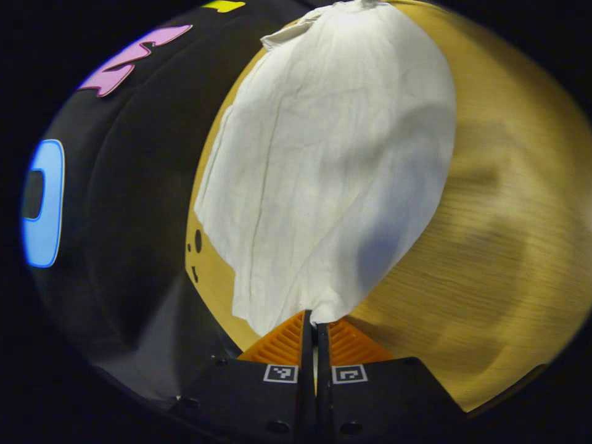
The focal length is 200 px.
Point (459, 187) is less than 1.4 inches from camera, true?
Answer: No
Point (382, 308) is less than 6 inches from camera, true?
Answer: Yes
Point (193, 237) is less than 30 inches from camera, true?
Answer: Yes
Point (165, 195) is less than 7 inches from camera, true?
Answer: No
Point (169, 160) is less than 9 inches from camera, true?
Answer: No
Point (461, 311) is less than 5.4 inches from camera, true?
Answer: Yes
